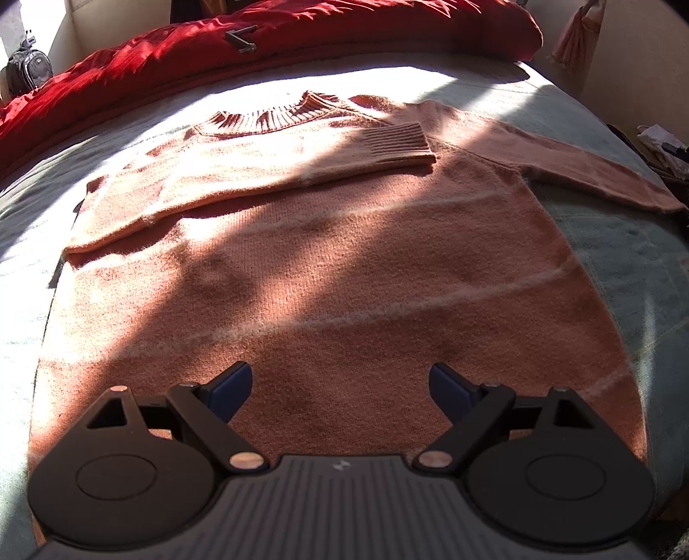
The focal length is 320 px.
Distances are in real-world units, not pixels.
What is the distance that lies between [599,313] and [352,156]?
0.844 feet

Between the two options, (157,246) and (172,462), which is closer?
(172,462)

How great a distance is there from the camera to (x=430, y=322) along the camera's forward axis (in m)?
0.20

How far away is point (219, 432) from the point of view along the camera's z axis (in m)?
0.07

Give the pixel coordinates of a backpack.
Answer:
(28,69)

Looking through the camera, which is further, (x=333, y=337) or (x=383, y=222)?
(x=383, y=222)

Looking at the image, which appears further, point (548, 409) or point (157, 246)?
point (157, 246)

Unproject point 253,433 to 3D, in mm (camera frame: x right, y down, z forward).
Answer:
(-48, 78, 161)

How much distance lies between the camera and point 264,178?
0.882 feet

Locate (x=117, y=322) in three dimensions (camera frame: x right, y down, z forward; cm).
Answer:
(-17.1, 2.4, 20.2)

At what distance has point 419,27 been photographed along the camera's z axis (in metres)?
0.52

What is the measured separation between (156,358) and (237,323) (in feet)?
0.21

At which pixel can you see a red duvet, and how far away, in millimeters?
(258, 38), 496 millimeters

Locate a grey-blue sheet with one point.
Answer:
(624, 280)

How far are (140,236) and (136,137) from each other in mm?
305

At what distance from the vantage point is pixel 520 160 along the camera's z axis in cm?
29.0

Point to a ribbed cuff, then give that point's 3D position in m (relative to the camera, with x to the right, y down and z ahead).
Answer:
(398, 144), at (0.057, -0.148, 0.297)

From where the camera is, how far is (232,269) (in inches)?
8.54

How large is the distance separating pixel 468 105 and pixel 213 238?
0.40 meters

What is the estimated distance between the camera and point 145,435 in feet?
0.20

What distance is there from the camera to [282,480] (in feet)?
0.18

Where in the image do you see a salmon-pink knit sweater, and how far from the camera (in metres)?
(327, 267), 0.221 metres
